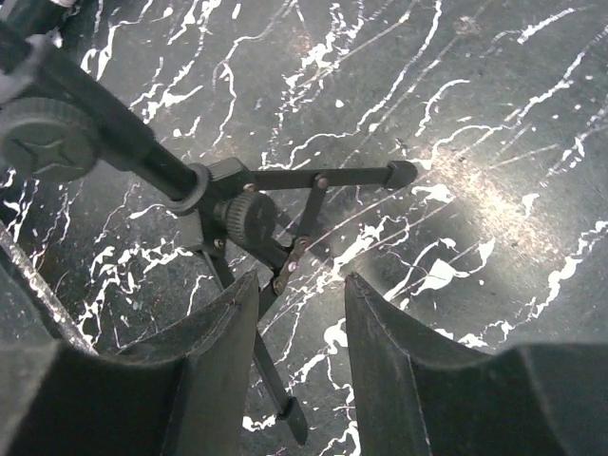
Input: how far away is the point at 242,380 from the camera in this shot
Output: 4.2 inches.
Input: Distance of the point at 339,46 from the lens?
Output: 9.2 inches.
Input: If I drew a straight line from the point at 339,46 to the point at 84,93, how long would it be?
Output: 6.9 inches.
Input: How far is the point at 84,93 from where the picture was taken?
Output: 3.9 inches.
